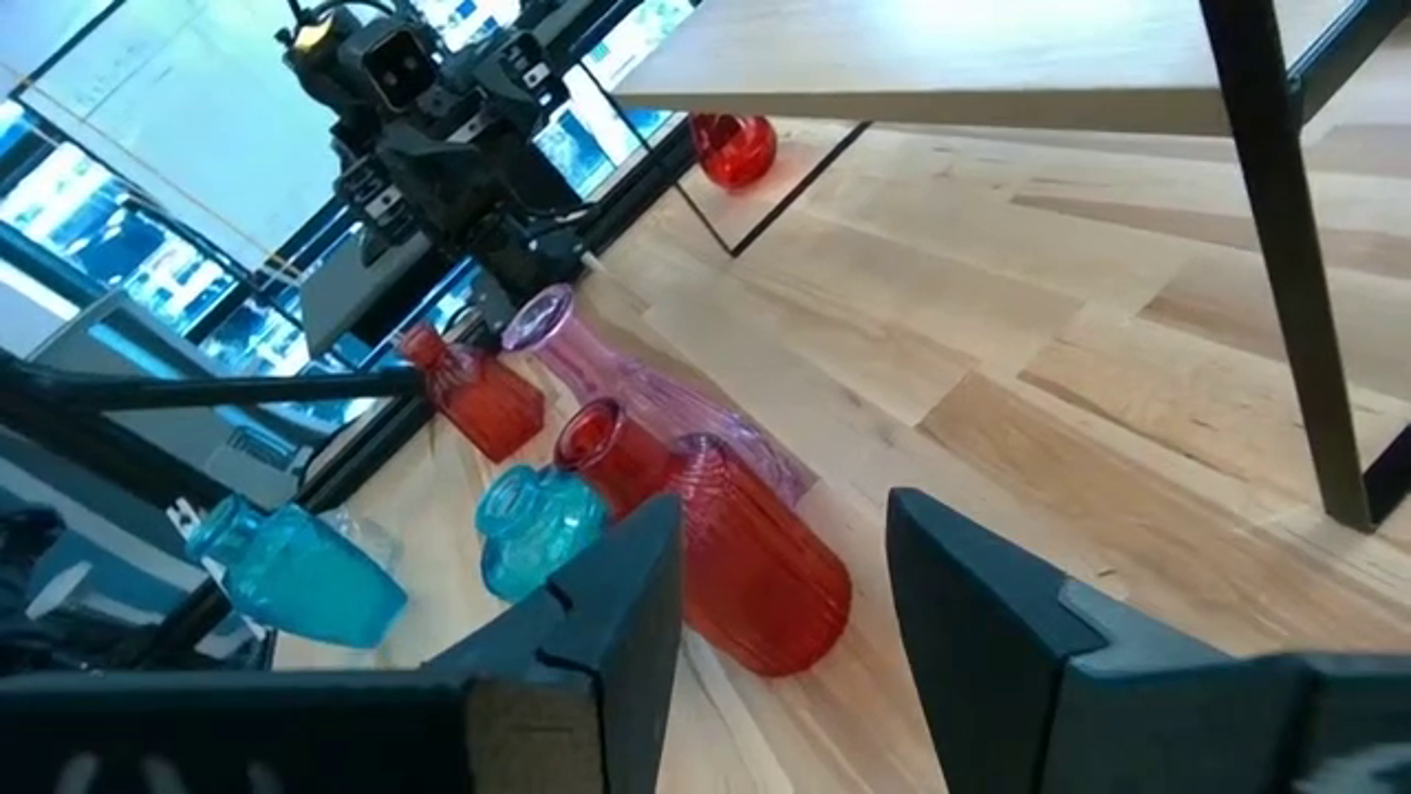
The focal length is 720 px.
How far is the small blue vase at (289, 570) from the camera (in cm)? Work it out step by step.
Physical span ≈ 13.3 cm
Edge pixels: (208, 517), (384, 634)
Span in pixels = √((384 - 208)² + (634 - 517)²) = 211 px
Depth = focal length × physical span / span in pixels = 720 × 13.3 / 211 = 45.4 cm
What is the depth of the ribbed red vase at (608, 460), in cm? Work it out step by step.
Physical span ≈ 2.4 cm
Edge pixels: (588, 482), (640, 428)
Span in pixels = √((640 - 588)² + (482 - 428)²) = 75 px
Depth = focal length × physical span / span in pixels = 720 × 2.4 / 75 = 23.0 cm
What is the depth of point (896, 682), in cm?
25.1
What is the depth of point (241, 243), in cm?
278.9
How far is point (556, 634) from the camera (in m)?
0.06
